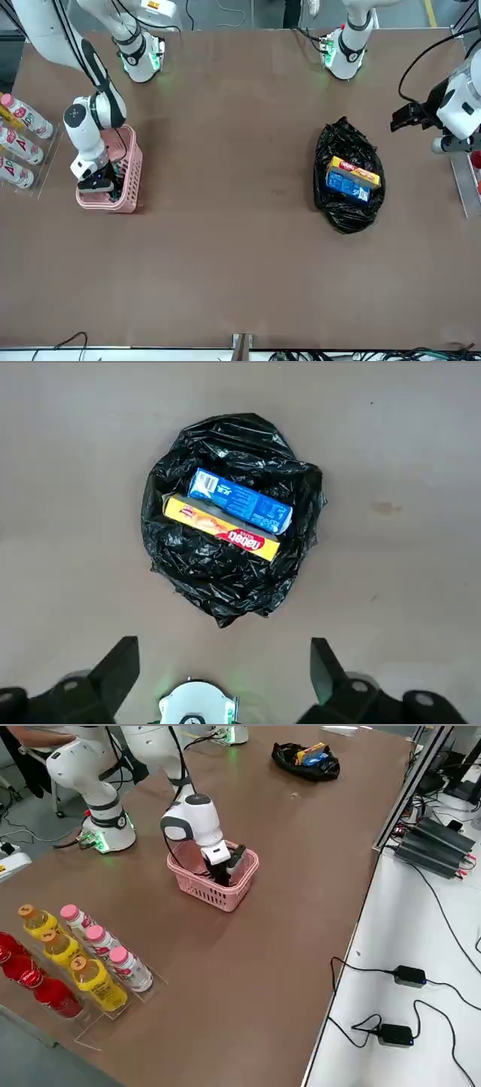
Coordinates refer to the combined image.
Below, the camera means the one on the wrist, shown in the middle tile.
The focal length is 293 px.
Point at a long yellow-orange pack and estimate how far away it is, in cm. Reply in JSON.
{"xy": [222, 529], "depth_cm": 48.1}
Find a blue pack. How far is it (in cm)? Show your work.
Position in the image: (239, 500)
Opposite edges: (191, 481), (289, 524)
Span in the image = √((289 - 191)² + (524 - 481)²) = 107 px
True span ≈ 18.6 cm
Depth = focal length × true span / span in the image = 293 × 18.6 / 107 = 50.9 cm
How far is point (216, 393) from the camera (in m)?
0.49
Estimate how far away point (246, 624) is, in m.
0.66
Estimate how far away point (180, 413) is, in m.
0.50
